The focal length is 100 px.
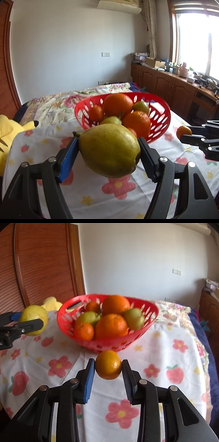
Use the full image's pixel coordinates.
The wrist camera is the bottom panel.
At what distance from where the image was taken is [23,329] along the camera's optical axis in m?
0.112

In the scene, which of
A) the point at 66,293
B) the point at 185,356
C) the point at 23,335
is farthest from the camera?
the point at 66,293

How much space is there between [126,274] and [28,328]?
2.037 metres

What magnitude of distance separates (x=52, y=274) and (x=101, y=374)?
114.6cm

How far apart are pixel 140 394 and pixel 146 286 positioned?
2.054 metres

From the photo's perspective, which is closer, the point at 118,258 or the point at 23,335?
the point at 23,335

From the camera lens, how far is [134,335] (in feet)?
0.534

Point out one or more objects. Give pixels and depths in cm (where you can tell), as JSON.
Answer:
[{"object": "bed", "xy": [169, 357], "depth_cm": 22.1}, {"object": "red basket", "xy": [151, 317]}]

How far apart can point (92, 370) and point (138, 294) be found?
2.078 meters

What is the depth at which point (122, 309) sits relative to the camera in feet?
0.841

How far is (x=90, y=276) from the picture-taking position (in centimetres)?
205.1

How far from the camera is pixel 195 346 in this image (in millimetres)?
238

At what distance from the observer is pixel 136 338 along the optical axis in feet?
0.606

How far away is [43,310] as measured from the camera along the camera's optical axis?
0.154 m

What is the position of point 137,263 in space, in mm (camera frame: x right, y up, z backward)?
(520, 1260, -1552)

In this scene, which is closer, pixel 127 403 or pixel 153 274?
pixel 127 403

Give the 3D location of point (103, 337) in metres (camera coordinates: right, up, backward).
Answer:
(-0.012, -0.009, -0.212)

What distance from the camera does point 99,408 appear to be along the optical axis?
0.481 feet
